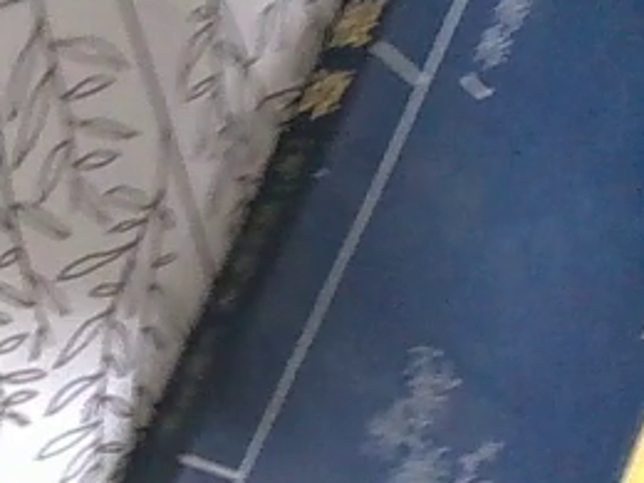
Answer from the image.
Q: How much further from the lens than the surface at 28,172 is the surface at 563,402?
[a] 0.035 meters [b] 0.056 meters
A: [b]
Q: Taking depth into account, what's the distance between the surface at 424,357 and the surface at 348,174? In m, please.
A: 0.027 meters.
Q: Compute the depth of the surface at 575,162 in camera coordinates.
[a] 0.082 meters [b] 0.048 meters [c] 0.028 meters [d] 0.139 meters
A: [d]
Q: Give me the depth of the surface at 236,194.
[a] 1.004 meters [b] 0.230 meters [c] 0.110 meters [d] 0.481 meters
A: [c]
